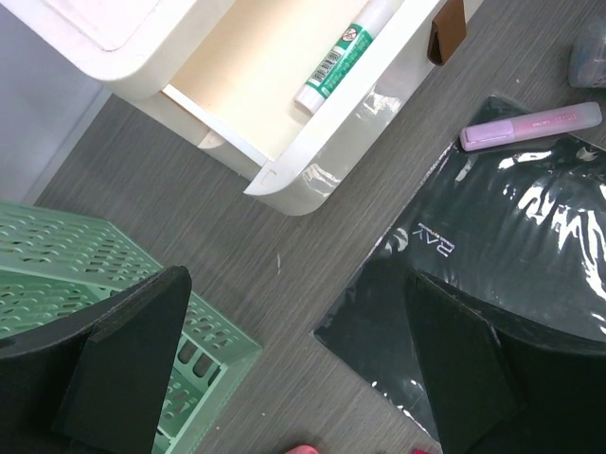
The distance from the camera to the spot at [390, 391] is 36 cm.
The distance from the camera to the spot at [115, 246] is 41 cm.
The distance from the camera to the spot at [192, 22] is 18 cm.
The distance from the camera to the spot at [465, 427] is 10 cm.
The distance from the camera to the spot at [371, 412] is 37 cm.
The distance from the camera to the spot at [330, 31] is 25 cm.
